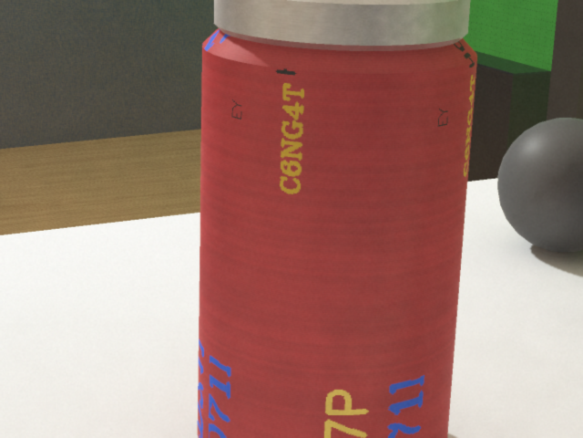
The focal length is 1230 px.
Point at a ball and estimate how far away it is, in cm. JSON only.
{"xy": [546, 184], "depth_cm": 58.4}
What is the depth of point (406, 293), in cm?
35.7
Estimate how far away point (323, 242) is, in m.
0.346
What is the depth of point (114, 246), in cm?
60.3
